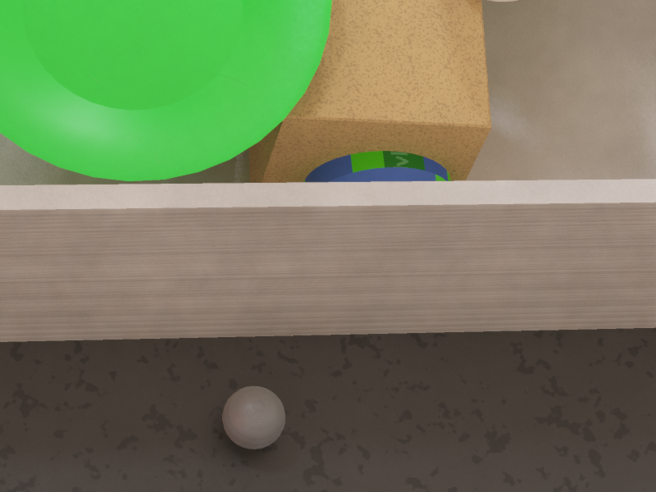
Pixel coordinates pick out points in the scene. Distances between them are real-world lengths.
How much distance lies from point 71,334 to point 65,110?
0.317 feet

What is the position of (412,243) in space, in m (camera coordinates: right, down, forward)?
(0.033, -0.001, 1.044)

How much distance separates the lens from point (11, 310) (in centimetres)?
106.3

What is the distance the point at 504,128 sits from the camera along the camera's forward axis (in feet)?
3.84

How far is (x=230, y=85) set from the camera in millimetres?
1060

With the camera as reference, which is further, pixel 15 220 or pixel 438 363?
pixel 438 363

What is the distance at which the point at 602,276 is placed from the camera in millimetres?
1092

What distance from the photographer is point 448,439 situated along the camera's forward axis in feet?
3.63

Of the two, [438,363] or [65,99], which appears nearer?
[65,99]

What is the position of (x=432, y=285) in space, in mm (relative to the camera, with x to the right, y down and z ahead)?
(42, 16, 1083)

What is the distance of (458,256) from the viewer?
3.475 ft

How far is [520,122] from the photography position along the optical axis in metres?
1.17

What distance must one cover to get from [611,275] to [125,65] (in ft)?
0.70

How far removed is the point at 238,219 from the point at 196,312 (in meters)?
0.09

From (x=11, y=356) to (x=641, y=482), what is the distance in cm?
26.3

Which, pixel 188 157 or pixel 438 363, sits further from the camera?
pixel 438 363

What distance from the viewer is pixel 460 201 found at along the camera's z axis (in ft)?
3.34
